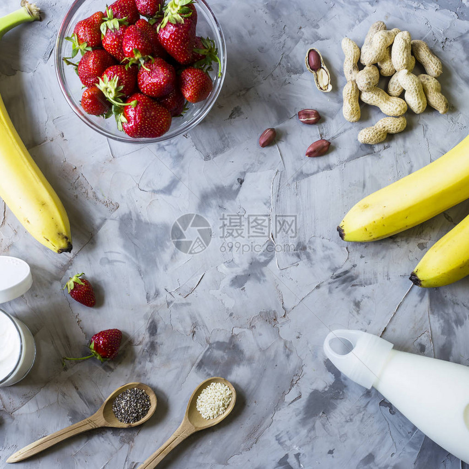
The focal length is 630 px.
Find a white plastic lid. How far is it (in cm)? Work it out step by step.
Pixel: (357, 354)
Edge pixels: (325, 338), (382, 366)
Span in pixels = √((382 - 325)² + (366 - 338)²) = 64 px
True span ≈ 5.1 cm
Depth = focal length × true span / span in pixels = 630 × 5.1 / 64 = 50.2 cm
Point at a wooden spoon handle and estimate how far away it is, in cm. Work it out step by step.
Pixel: (53, 439)
Edge pixels: (6, 461), (95, 421)
Span in pixels = √((95 - 6)² + (461 - 421)²) = 98 px
True span ≈ 8.0 cm
Depth = focal length × true span / span in pixels = 630 × 8.0 / 98 = 51.4 cm
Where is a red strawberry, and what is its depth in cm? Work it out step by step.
Pixel: (103, 346)
Edge pixels: (63, 364), (121, 335)
Span in pixels = √((121 - 63)² + (364 - 335)²) = 65 px
True span ≈ 5.4 cm
Depth = focal length × true span / span in pixels = 630 × 5.4 / 65 = 52.3 cm
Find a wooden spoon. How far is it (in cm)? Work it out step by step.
Pixel: (88, 423)
Edge pixels: (6, 461), (154, 394)
Span in pixels = √((154 - 6)² + (461 - 394)²) = 162 px
True span ≈ 13.5 cm
Depth = focal length × true span / span in pixels = 630 × 13.5 / 162 = 52.5 cm
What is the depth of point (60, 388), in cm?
53.5
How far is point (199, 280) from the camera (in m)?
0.541
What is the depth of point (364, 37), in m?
0.547
